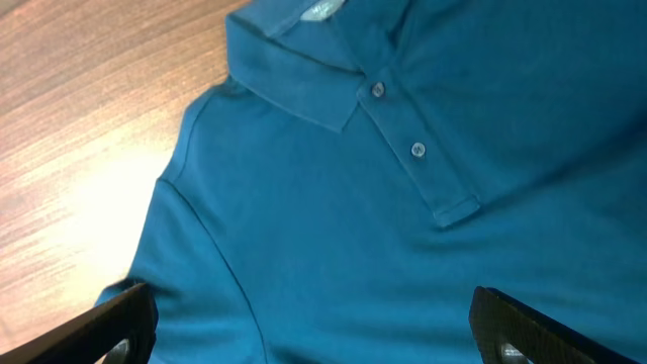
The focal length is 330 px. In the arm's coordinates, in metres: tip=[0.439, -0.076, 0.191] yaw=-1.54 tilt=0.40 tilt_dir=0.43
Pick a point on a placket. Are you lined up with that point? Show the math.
Placket: at (404, 132)
Going straight down, the gripper lands at: (359, 208)
Offset right in the image ≈ 0.038 m
Offset up in the image ≈ 0.066 m
Image right, in the arm's axes = (cos(yaw), sin(yaw)) = (cos(-1.54), sin(-1.54)) = (0.031, -1.000)
Image up, in the arm's axes = (-sin(yaw), cos(yaw)) = (1.000, 0.031)
Move = offset right · image right + offset up · image up = 0.038 · (0.031, -1.000) + 0.066 · (1.000, 0.031) = (0.067, -0.036) m
New position = tip + move = (0.439, -0.076) + (0.067, -0.036) = (0.506, -0.112) m
Length of the move = √(0.067² + (-0.036)²) = 0.076 m
Lined up (within 0.02 m)? 0.076 ≥ 0.02, so no
